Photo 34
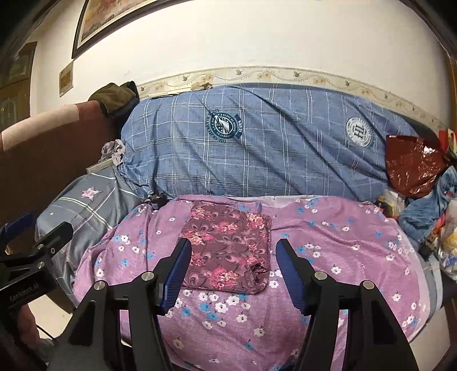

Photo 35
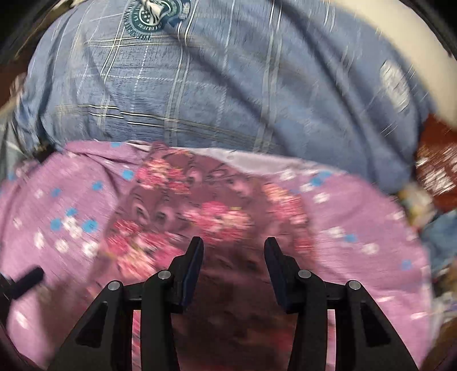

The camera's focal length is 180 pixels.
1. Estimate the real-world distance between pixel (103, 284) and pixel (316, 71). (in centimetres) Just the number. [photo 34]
104.4
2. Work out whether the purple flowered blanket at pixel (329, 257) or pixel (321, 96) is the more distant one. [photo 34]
pixel (321, 96)
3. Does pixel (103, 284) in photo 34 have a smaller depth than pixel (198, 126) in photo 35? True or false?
True
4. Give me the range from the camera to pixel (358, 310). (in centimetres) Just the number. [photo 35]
4.7
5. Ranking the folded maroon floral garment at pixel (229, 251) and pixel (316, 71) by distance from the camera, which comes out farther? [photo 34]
pixel (316, 71)
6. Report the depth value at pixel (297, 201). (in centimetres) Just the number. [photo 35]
22.9
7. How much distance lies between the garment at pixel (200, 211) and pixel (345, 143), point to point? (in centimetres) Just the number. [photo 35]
28.3
